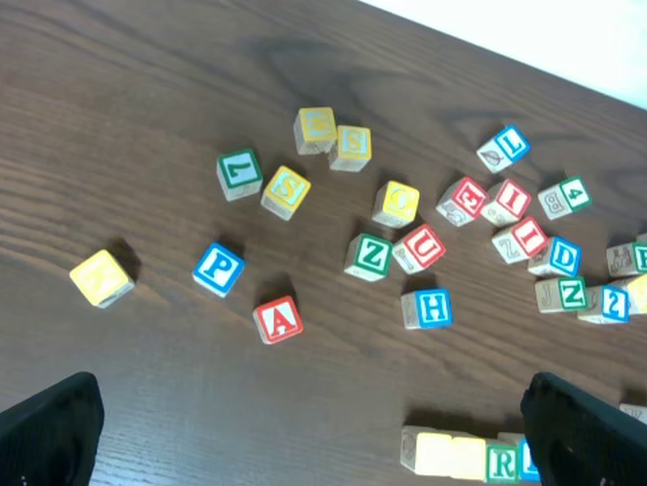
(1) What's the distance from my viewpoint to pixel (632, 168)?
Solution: approximately 49.8 cm
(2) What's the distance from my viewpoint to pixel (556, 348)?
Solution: approximately 42.3 cm
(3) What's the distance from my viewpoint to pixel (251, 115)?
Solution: approximately 40.1 cm
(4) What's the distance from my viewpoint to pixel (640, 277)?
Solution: approximately 42.8 cm
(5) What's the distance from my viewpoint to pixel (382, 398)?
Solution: approximately 37.2 cm
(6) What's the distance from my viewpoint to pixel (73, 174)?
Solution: approximately 35.2 cm
